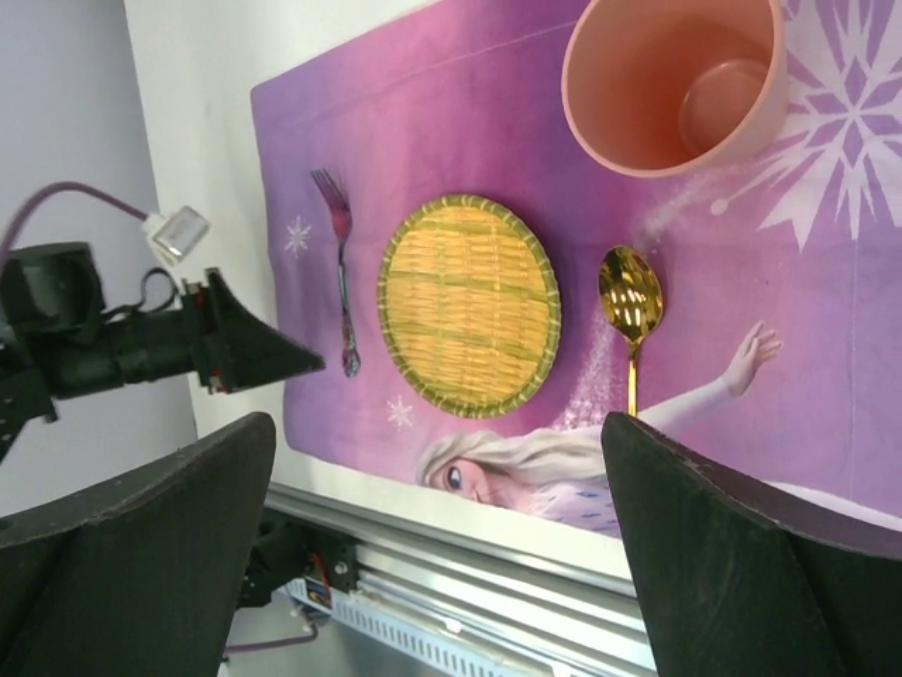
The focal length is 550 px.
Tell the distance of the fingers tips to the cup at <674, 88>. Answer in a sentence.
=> From the fingertips, the distance to the cup at <674, 88> comes to 27.4 centimetres.
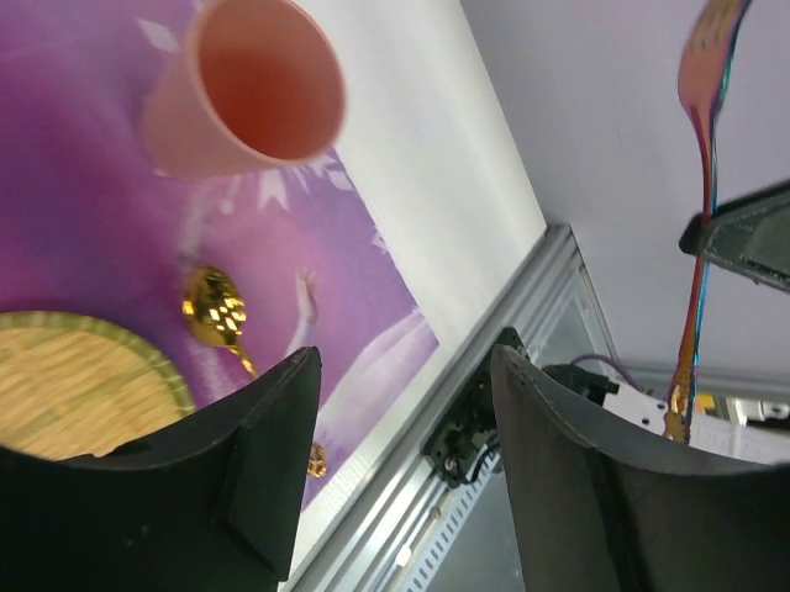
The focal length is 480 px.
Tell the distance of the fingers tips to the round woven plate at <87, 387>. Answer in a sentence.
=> From the fingertips, the distance to the round woven plate at <87, 387> comes to 23.2 centimetres.
